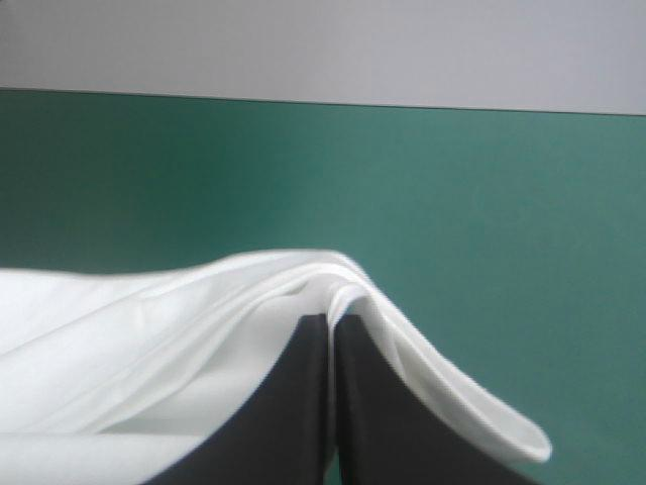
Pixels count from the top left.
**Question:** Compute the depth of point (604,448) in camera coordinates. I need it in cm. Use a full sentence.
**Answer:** Relative to the camera, point (604,448) sits at a depth of 42.9 centimetres.

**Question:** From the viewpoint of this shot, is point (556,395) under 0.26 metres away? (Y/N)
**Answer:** N

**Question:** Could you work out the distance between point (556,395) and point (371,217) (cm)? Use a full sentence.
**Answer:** Point (556,395) and point (371,217) sit about 24.2 centimetres from each other.

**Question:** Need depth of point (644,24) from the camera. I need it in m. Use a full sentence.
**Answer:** Relative to the camera, point (644,24) sits at a depth of 0.590 metres.

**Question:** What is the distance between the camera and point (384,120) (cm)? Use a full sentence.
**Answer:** Seen from the camera, point (384,120) lies at a depth of 61.1 centimetres.

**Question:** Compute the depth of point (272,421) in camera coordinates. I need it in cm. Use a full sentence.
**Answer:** Along the camera's viewing axis, point (272,421) is 7.5 centimetres out.

